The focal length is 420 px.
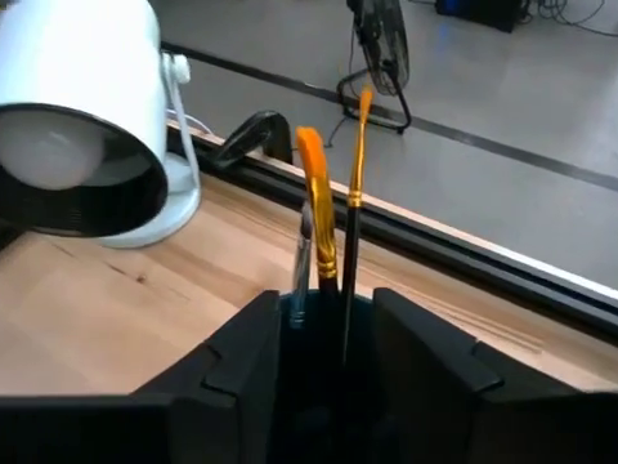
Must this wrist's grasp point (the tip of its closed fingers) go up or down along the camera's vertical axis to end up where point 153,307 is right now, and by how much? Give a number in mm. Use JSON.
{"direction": "down", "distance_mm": 33}

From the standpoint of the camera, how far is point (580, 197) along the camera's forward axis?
58.69 inches

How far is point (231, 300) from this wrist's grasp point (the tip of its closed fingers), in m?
0.188

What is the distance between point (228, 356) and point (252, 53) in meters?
2.319

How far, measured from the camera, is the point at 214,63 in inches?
83.04

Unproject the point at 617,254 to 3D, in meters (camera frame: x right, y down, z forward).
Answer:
(0.965, 0.071, 1.334)

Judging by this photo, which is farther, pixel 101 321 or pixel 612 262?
pixel 612 262

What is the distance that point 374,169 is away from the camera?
1596 mm

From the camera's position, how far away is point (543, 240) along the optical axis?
4.500 ft

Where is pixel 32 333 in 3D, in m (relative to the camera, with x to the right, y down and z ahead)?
(-0.185, 0.068, 0.269)

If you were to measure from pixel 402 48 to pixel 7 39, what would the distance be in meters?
1.474

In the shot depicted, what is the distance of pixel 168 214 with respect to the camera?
31.9 centimetres

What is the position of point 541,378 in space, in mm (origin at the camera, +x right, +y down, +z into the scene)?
(34, 22, 63)

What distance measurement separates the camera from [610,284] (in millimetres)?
1260

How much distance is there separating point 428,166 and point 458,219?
0.274m

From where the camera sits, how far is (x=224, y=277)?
297mm

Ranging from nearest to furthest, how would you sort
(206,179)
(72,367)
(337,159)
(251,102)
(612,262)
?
(72,367), (206,179), (612,262), (337,159), (251,102)

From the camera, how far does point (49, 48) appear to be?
20.2 centimetres

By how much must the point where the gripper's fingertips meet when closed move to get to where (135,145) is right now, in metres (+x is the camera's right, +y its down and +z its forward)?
(-0.095, -0.063, 0.101)

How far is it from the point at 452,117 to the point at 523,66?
1.954 ft

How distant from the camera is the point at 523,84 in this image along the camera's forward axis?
194.8 centimetres

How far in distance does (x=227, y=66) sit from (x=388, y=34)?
36.81 inches

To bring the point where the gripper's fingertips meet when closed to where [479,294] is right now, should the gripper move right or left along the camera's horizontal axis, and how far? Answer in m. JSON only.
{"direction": "right", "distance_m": 0.110}

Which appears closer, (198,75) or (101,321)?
(101,321)

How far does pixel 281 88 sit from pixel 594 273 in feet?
4.732

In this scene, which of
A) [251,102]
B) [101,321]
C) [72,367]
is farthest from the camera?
[251,102]

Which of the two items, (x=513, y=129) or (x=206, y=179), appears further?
(x=513, y=129)
